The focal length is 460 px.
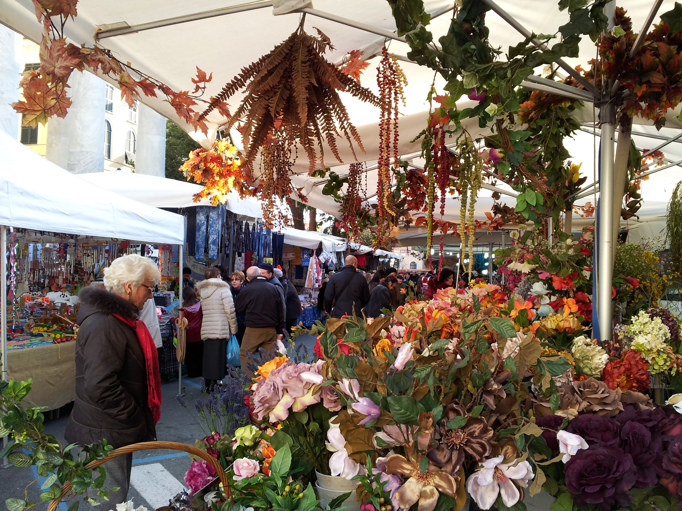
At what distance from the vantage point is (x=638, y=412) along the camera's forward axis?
1113 millimetres

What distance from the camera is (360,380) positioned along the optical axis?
1.00m

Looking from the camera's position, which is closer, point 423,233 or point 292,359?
point 292,359

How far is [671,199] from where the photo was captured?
3676mm

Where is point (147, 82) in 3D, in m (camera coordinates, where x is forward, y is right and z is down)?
(2.25, -0.95, -0.85)

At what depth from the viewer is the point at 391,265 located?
23.5 metres

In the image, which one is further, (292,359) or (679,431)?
(292,359)

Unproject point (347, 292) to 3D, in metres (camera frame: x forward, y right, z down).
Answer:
(6.14, 0.09, 0.50)

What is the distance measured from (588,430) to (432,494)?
418 millimetres

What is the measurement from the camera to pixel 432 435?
0.94 m

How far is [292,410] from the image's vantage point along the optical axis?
1165mm

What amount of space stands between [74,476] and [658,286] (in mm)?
2436

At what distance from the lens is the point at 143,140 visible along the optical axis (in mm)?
10109

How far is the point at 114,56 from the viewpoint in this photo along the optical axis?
93.3 inches

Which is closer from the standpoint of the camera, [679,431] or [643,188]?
[679,431]

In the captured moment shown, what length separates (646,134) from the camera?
346 cm

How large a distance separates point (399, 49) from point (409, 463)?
97.5 inches

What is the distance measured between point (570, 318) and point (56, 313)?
216 inches

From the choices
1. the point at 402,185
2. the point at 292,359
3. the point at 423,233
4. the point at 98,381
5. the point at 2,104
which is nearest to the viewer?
the point at 292,359

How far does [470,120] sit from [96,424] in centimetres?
257

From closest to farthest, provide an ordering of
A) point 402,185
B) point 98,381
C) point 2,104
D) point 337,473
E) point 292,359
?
point 337,473 → point 292,359 → point 98,381 → point 402,185 → point 2,104

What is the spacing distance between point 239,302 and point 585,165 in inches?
168

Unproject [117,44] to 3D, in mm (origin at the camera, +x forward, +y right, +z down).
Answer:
(2299, -1126, -1062)
